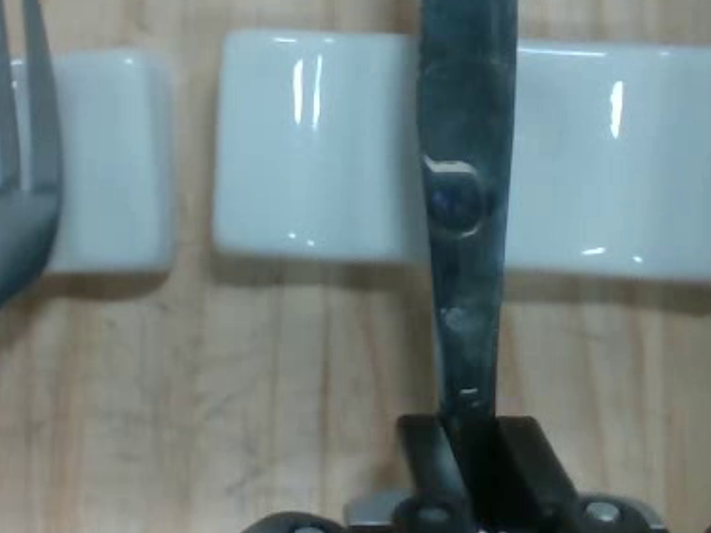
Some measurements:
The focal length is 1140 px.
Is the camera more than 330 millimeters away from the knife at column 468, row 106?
Nope
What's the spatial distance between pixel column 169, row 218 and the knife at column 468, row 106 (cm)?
7.6 centimeters or so.
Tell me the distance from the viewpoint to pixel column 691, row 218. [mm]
I'd say 231 millimeters.
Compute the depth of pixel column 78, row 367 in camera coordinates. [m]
Roughly 0.243 meters.
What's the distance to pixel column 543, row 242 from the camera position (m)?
0.232 meters, roughly.
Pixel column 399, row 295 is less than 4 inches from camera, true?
Nope
